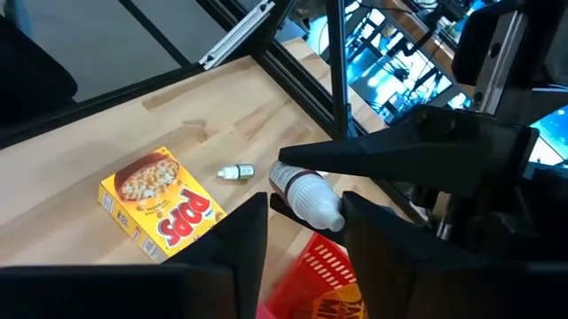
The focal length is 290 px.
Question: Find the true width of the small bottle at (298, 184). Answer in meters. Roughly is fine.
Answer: 0.02 m

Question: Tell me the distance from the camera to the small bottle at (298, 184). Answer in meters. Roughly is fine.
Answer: 0.12 m

